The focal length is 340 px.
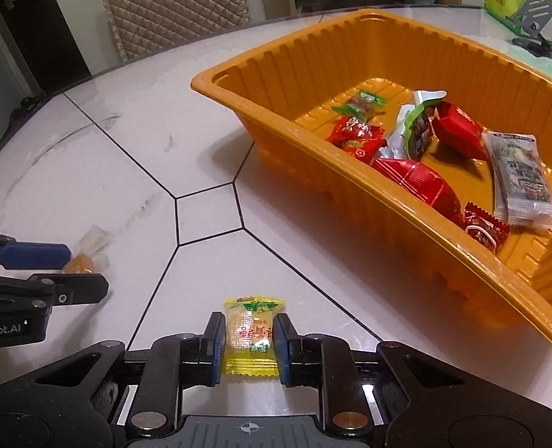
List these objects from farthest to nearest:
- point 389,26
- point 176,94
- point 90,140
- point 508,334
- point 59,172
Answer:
1. point 176,94
2. point 90,140
3. point 59,172
4. point 389,26
5. point 508,334

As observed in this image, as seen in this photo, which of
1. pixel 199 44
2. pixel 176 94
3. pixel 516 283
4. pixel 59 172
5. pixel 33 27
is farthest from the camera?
pixel 33 27

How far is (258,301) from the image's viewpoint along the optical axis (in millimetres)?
154

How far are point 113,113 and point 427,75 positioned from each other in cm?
34.3

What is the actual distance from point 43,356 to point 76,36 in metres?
1.337

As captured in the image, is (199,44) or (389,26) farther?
(199,44)

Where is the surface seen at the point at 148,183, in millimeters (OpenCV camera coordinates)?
(-103, -34, 266)

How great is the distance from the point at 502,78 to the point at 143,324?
1.063 feet

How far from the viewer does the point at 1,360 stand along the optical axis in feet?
0.583

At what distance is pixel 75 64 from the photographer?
7.583ft

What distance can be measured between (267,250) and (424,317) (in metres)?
0.101

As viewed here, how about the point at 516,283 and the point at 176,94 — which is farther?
the point at 176,94

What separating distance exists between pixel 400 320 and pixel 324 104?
0.202 metres

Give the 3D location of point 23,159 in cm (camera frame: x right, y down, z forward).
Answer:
(-31.8, -8.7, 34.5)

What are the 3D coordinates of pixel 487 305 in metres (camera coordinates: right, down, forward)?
(0.107, 0.039, 0.145)

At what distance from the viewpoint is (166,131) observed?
0.310 metres

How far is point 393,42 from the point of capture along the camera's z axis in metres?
0.286

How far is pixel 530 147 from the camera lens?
201mm

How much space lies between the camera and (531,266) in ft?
0.558

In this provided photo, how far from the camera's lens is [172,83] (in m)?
0.380

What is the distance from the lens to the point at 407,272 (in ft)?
0.615

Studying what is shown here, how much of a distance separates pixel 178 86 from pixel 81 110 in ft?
0.480

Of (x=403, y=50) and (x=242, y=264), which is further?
(x=403, y=50)
